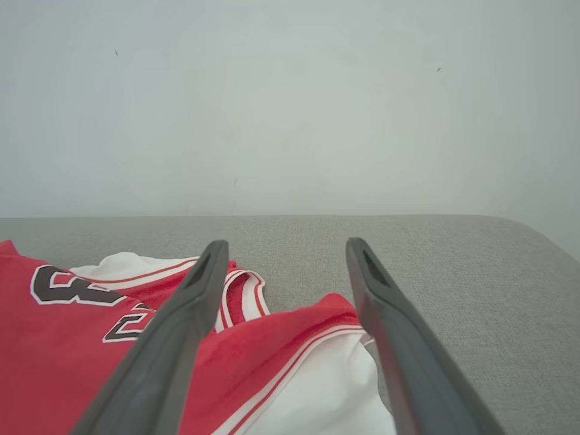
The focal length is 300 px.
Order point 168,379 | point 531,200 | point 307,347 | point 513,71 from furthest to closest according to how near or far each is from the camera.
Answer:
point 531,200, point 513,71, point 307,347, point 168,379

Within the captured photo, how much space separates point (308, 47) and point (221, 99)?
0.595ft

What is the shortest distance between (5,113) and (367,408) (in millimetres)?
834

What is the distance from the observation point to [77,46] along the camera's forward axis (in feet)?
1.80

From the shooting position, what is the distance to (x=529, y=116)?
1.786ft

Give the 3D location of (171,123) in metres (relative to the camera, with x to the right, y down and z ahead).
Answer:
(-0.230, -0.183, 0.596)

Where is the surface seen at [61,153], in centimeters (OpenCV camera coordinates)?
(-48.3, -13.5, 63.6)

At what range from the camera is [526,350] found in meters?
0.23

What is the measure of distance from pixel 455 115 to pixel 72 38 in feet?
2.34

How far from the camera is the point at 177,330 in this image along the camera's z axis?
72 mm

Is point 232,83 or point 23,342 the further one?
point 232,83

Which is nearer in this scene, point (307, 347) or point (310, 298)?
point (307, 347)

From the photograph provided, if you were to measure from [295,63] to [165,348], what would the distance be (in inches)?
22.13

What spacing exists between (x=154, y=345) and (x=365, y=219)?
40.9cm

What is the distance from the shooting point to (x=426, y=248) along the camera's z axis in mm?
369

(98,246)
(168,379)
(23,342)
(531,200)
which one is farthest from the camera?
(531,200)

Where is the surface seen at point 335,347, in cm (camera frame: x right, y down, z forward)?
(3.2, 9.1, 20.0)

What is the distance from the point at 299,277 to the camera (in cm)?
31.8

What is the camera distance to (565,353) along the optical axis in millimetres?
224

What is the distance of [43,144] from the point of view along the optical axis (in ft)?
2.07

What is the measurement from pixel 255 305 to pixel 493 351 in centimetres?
20.7

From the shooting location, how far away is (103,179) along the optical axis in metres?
0.65

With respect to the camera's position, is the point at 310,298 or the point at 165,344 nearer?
the point at 165,344
